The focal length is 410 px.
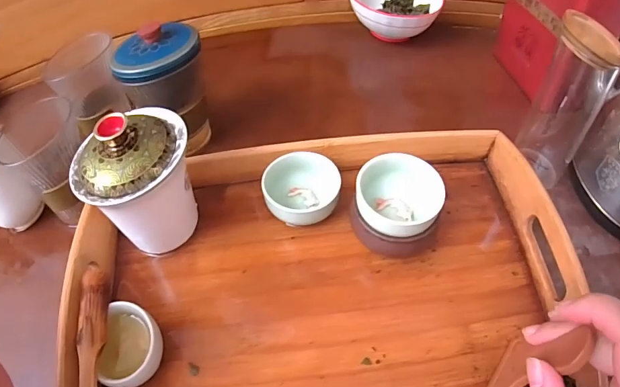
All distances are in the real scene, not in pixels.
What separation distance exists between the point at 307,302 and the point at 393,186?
0.101 metres

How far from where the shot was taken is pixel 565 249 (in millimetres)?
251

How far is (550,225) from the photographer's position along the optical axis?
26.8 cm

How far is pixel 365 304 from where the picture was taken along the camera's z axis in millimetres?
272

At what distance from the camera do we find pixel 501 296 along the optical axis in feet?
0.895

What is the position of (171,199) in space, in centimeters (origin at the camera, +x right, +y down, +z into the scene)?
(-9.4, 0.2, 27.2)

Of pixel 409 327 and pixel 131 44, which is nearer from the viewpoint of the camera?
pixel 409 327

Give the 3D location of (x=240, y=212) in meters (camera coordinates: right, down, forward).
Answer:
(-0.055, 0.014, 0.328)

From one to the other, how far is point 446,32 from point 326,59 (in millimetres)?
179

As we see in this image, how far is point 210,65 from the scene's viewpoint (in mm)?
469

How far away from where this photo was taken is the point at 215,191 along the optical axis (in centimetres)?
33.8

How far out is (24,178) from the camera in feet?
0.917

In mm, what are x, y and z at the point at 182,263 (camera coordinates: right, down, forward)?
(-96, 51, 296)

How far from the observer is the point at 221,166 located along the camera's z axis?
1.080ft

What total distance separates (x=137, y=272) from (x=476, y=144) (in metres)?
0.302

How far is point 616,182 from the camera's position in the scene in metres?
0.286

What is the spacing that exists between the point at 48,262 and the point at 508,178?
40.7 cm

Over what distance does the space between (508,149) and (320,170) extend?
16.0 cm

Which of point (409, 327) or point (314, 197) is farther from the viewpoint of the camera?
point (314, 197)

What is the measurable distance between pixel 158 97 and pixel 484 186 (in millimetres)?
287
